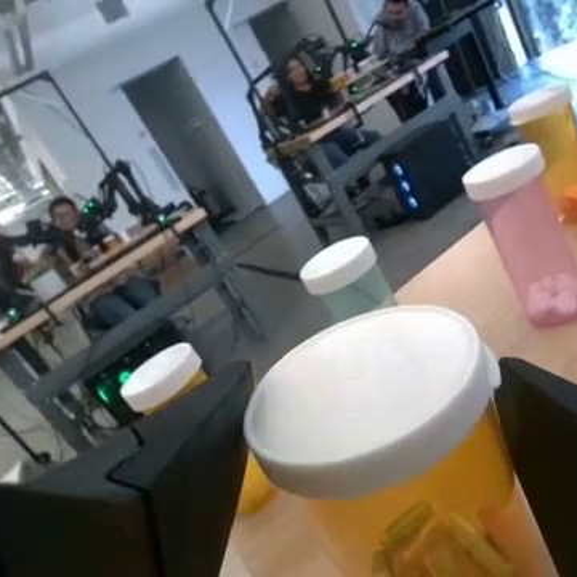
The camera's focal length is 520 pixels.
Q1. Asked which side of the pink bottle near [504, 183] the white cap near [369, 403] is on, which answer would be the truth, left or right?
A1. left

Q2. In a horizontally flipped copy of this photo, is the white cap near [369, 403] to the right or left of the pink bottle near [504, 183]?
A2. right

